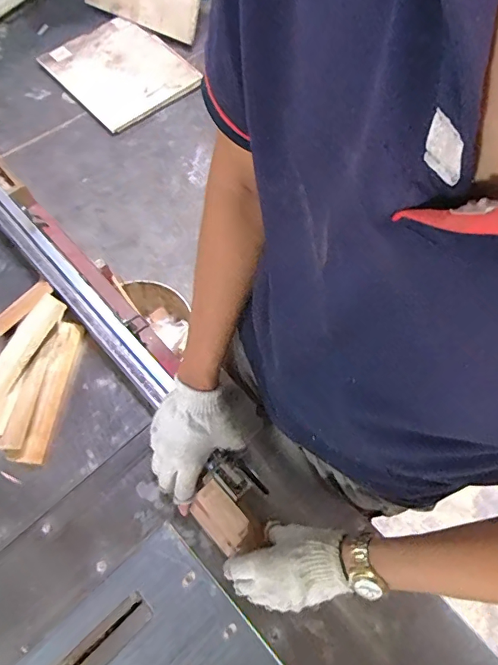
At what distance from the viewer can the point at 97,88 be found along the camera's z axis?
1.701m

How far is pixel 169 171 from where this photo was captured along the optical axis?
1.612m

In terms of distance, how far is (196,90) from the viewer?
172.1cm

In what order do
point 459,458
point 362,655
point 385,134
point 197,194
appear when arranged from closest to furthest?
point 385,134 → point 459,458 → point 362,655 → point 197,194

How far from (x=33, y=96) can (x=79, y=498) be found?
1.708m

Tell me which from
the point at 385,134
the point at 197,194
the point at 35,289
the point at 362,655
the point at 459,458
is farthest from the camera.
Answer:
the point at 197,194

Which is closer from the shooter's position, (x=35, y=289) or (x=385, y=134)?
(x=385, y=134)

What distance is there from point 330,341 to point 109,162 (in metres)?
1.567

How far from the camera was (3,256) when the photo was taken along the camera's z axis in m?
0.739

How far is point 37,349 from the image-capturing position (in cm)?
60.9

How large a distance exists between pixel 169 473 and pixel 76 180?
138.5 cm

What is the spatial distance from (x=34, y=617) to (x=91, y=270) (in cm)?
55.5

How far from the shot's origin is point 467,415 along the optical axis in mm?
287

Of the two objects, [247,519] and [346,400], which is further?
[247,519]

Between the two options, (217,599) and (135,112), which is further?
(135,112)

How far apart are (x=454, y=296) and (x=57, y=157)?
1.748 metres

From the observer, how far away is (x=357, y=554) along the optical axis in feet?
1.463

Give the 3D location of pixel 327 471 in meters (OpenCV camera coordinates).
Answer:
(0.096, 0.170, 0.550)

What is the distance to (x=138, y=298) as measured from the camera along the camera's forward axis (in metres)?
1.187

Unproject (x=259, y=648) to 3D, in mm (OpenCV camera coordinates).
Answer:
(13, 367, 526)

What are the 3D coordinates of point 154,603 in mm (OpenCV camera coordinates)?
(-113, 326, 544)

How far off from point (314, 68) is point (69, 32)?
2.016 metres

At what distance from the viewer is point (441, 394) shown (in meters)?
0.286
